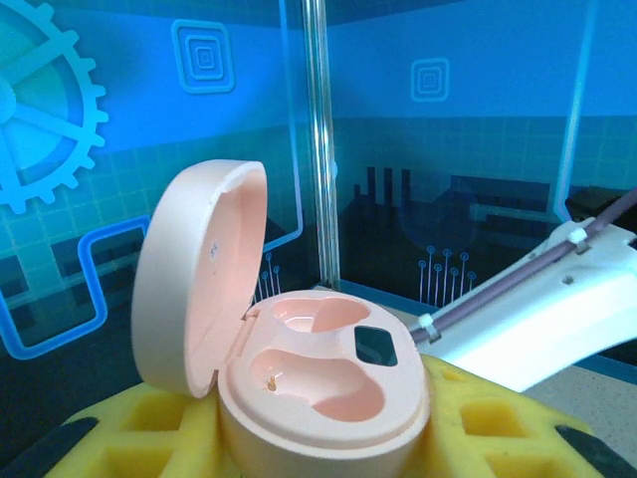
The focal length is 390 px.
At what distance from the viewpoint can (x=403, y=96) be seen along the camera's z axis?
76.7 cm

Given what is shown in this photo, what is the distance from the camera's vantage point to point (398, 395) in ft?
0.210

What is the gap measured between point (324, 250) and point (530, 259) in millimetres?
767

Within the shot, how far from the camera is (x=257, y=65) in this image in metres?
0.755

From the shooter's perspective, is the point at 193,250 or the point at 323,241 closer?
the point at 193,250

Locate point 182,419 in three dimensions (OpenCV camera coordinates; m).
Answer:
(-0.021, 0.029, 0.061)

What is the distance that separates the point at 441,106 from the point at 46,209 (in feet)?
2.206

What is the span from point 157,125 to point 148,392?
2.105 feet

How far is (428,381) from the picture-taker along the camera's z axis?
72mm

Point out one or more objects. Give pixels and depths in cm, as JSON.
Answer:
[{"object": "pink charging case", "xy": [318, 398], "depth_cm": 7.0}]

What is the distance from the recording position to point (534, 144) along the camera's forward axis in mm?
648

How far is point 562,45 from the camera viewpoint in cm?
58.4

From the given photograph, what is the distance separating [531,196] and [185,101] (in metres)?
0.623

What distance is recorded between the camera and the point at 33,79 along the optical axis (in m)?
0.494

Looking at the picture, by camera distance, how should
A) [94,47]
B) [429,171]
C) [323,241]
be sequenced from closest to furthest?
[94,47]
[429,171]
[323,241]

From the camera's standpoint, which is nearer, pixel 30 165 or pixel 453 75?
pixel 30 165

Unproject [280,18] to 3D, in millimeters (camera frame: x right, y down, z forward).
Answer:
(-77, -444, 777)

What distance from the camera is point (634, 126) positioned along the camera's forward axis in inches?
22.10
